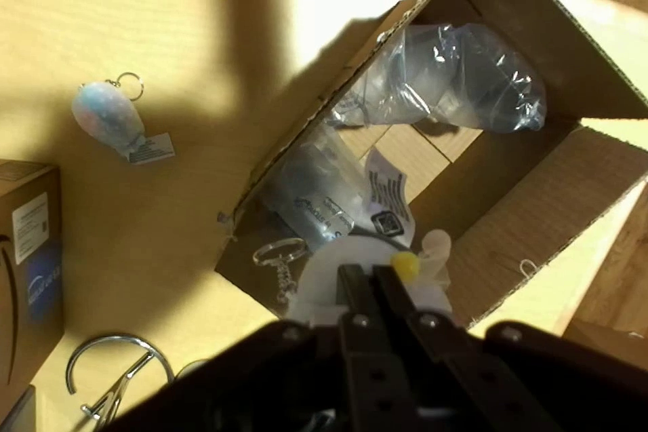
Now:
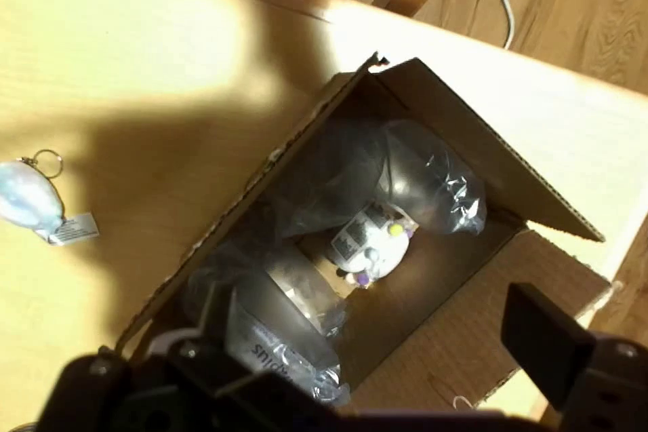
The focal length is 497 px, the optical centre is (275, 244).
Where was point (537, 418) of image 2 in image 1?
[562, 325]
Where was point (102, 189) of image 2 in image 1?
[177, 111]
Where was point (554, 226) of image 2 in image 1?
[610, 115]
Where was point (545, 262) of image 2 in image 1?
[600, 150]
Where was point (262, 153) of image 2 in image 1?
[325, 76]
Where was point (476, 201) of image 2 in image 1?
[538, 98]
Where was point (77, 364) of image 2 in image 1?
on the gripper
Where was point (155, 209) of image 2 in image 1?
[225, 130]
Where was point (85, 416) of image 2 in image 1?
on the gripper
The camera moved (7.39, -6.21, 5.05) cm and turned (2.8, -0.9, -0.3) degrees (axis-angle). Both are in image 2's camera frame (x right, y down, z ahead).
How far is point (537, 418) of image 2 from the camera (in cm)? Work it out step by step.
In image 1: (562, 325)
Lens distortion: small
Without the rotation = (562, 325) rotated by (-2.8, 0.9, 0.3) degrees = (575, 353)
Parallax in y = 353 - 418 = -65 px
Pixels from centre = 353 - 244 = 109 px
Depth = (focal length * move down - pixels from centre * move ahead) / parallax = (497 * (-6.21) - 109 * 5.05) / (-65) = (-3086.37 - 550.45) / (-65) = -3636.82 / (-65) = 56.0 cm
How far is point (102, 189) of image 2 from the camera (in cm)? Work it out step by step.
In image 1: (177, 111)
Lens distortion: small
Without the rotation = (177, 111) rotated by (-2.8, 0.9, 0.3) degrees = (187, 137)
Parallax in x = 187 - 102 = 85 px
Pixels from centre = 187 - 275 = -88 px
Depth = (focal length * move right - pixels from centre * move ahead) / parallax = (497 * 7.39 - (-88) * 5.05) / 85 = (3672.83 - (-444.4)) / 85 = 4117.23 / 85 = 48.4 cm
